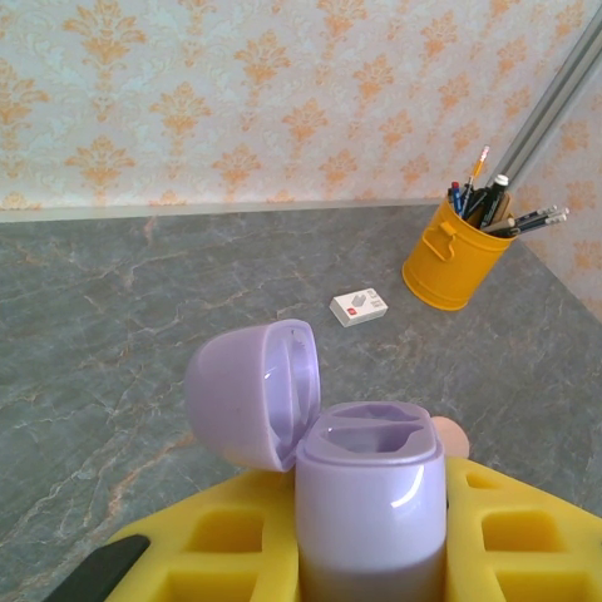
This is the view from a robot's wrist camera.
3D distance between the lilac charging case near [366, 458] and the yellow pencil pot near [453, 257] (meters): 0.49
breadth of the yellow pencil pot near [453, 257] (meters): 0.09
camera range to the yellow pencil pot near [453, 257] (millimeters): 533
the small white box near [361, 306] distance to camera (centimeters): 51
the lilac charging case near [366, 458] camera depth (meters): 0.06
